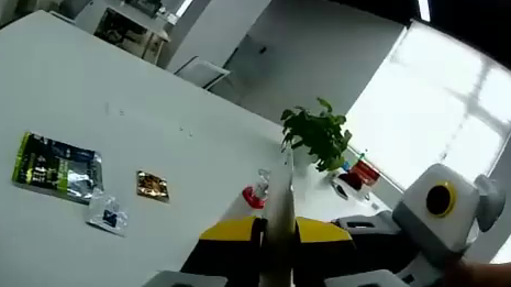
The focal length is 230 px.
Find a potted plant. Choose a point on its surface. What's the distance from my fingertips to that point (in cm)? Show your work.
Where the fingertips would meet: pixel (270, 202), depth ≈ 12.4 cm
Potted plant: pixel (317, 132), depth ≈ 104.6 cm
Forward = object depth - fingertip depth = 104.6 - 12.4 = 92.2 cm
Right of the fingertips ≈ 19.4 cm
Down from the fingertips ≈ 3.8 cm
Total distance = √(forward² + right² + down²) = √(92.2² + 19.4² + 3.8²) = 94.3 cm
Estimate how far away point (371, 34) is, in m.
2.796
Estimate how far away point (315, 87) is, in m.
3.021
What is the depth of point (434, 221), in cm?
13.1
